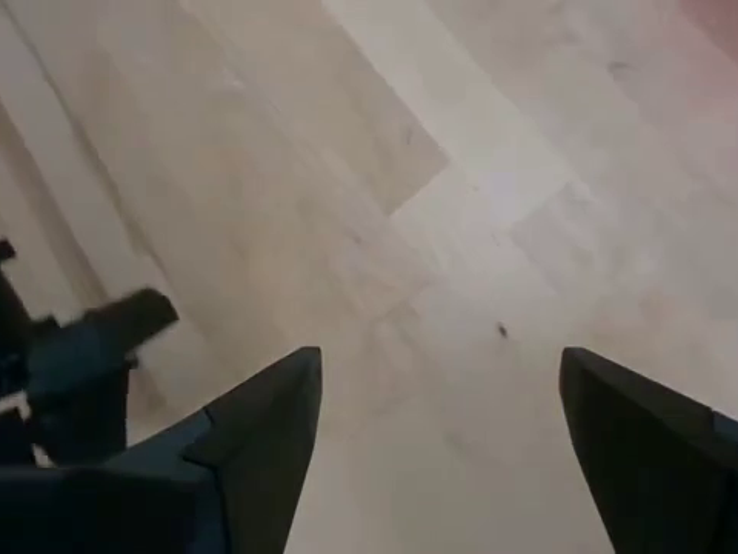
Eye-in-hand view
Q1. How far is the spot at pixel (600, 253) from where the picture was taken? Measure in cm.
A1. about 25.1 centimetres

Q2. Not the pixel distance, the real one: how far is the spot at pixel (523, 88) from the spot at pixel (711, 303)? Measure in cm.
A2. about 14.7 centimetres

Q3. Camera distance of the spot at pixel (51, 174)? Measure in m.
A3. about 0.375 metres

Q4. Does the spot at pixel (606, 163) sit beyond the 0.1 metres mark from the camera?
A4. yep

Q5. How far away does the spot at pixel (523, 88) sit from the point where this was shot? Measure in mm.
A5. about 271 millimetres

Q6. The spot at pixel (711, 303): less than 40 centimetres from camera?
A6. yep

